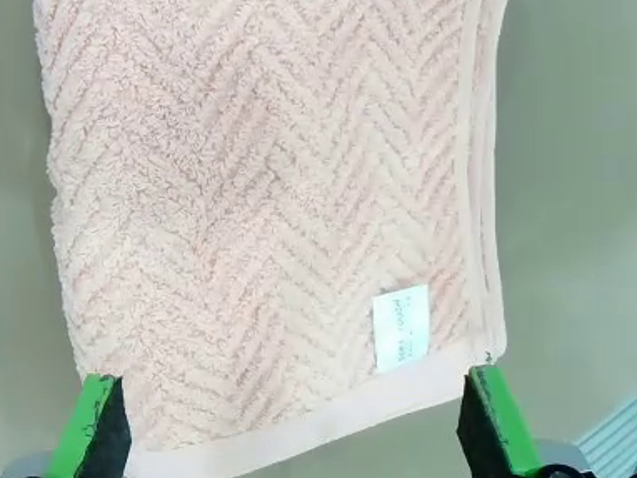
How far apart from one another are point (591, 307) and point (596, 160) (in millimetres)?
113

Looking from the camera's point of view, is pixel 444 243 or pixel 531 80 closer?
pixel 444 243

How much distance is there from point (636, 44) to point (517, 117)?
0.143 m

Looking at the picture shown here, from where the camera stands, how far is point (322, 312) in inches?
9.45

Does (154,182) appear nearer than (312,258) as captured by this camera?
Yes

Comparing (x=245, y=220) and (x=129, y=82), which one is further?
(x=245, y=220)

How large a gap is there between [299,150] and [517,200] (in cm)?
19.0

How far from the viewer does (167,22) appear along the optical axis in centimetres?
18.8

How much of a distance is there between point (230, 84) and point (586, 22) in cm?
27.2

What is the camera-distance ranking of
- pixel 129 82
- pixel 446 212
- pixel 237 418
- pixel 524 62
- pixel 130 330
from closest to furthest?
pixel 129 82, pixel 130 330, pixel 237 418, pixel 446 212, pixel 524 62

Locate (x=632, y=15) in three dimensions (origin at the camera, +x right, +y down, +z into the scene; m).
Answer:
(0.230, -0.160, 0.379)

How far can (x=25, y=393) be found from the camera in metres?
0.242

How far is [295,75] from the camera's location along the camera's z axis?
0.209 m

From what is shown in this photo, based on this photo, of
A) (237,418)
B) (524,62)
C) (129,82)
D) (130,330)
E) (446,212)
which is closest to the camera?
(129,82)

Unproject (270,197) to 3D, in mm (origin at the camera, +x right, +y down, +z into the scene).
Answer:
(-17, -15, 220)

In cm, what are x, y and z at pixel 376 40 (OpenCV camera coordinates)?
(2.2, -7.4, 21.7)

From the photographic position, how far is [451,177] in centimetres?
24.9

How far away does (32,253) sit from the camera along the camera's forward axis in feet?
0.757

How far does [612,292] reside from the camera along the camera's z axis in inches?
17.25

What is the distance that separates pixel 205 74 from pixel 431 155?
0.322ft

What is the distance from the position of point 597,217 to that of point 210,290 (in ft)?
1.001

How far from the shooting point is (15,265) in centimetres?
22.8

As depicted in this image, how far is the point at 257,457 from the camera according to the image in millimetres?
239
